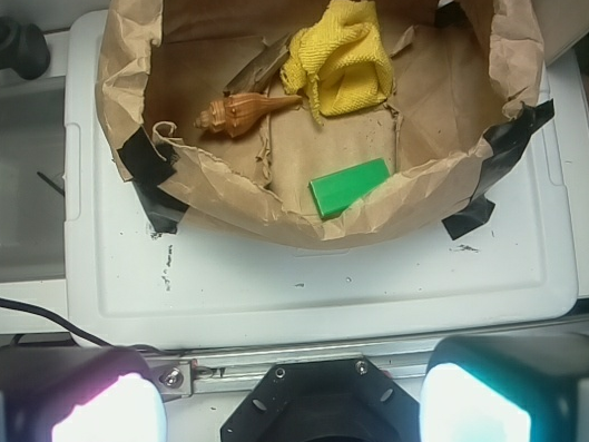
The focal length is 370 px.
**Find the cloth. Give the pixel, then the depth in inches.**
343,59, 10.6 in

